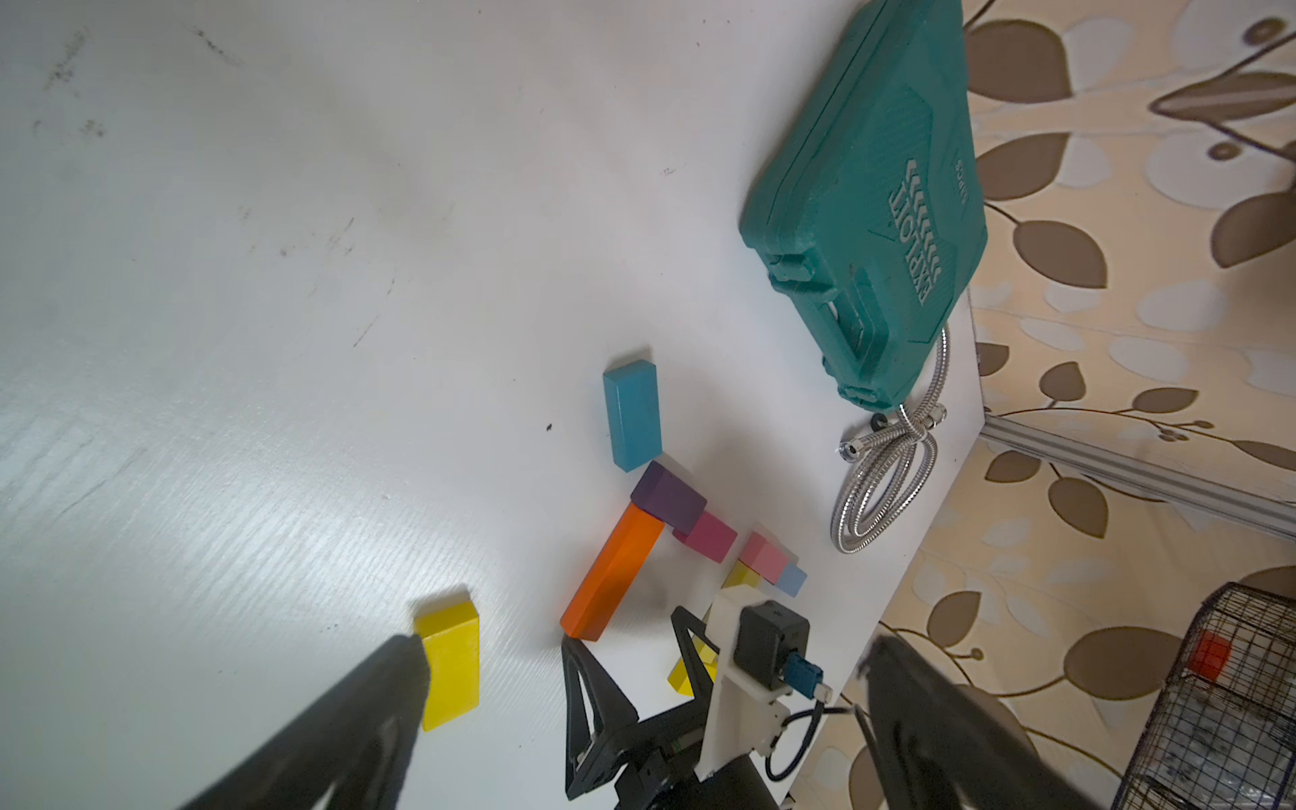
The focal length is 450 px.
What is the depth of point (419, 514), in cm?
22.1
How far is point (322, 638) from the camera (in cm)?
21.1
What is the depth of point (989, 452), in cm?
83.7
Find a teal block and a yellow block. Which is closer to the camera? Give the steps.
Teal block: pixel (632, 381), depth ≈ 26.1 cm
Yellow block: pixel (447, 631), depth ≈ 23.7 cm
Depths: 23.7 < 26.1
Answer: yellow block
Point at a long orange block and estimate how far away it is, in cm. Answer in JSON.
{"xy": [623, 555], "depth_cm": 30.1}
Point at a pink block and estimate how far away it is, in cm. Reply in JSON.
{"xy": [713, 535], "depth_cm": 35.3}
